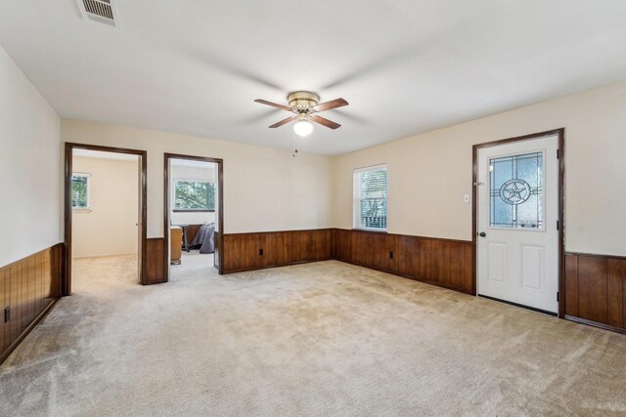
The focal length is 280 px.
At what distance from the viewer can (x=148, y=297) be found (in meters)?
3.92

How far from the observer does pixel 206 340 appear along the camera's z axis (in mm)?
2629

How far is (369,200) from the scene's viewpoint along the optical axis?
19.5ft

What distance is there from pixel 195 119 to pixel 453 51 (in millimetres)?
3340

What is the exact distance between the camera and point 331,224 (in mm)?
6793

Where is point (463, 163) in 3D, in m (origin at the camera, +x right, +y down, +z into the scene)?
(2.22, -0.67, 4.16)

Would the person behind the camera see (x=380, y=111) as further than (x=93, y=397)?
Yes

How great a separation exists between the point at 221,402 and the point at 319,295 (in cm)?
230

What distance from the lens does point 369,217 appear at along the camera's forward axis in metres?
5.98

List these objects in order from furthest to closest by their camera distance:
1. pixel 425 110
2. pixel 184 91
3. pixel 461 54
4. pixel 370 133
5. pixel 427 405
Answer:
pixel 370 133
pixel 425 110
pixel 184 91
pixel 461 54
pixel 427 405

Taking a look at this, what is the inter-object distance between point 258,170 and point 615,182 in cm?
508

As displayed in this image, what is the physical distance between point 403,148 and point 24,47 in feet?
15.9

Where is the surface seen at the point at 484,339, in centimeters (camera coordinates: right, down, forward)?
(162, 123, 265)

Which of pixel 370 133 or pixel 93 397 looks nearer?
pixel 93 397

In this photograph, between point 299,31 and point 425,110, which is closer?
point 299,31

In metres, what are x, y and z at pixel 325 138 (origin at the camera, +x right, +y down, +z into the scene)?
(0.22, -1.26, 5.05)

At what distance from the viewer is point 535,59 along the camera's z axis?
94.0 inches

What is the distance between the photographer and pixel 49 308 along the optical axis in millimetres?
3400

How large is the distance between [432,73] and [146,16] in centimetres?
238

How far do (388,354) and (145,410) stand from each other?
1778 mm

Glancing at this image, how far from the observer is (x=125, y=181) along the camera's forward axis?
7297mm

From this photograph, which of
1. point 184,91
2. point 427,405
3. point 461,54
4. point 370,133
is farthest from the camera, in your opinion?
point 370,133

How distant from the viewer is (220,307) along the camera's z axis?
352cm
